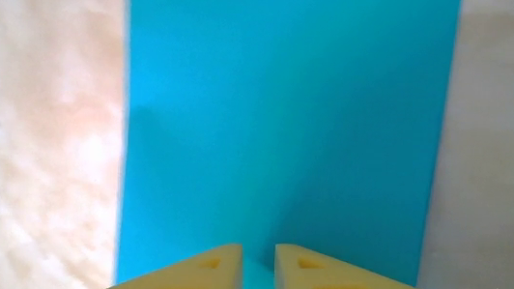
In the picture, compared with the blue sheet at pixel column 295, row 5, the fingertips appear lower.
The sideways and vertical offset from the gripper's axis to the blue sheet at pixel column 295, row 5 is 9 mm to the right and 56 mm up.
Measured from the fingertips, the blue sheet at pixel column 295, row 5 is 65 mm away.
